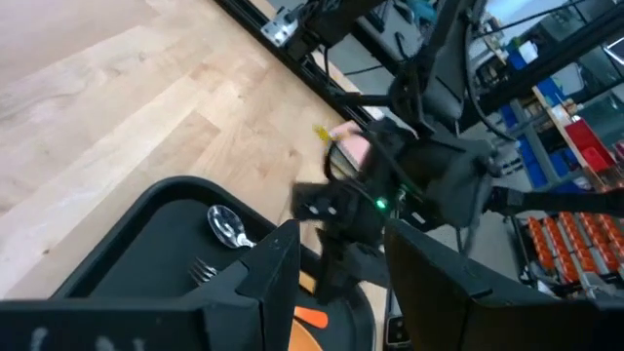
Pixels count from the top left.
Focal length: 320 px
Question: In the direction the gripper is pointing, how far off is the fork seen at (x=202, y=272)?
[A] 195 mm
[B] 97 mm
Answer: A

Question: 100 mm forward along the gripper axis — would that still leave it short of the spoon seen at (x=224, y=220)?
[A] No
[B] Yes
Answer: B

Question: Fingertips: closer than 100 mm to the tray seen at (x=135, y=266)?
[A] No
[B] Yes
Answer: A

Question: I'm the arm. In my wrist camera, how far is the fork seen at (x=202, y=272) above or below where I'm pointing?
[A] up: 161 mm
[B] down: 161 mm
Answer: B

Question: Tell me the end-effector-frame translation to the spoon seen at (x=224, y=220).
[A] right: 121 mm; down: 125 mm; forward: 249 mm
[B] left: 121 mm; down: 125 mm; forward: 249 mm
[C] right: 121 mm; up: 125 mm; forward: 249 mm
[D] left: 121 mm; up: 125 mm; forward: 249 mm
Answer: B

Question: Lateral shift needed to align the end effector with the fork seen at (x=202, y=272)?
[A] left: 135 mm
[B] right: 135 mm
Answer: A

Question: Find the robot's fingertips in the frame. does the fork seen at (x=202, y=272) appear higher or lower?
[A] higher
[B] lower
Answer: B

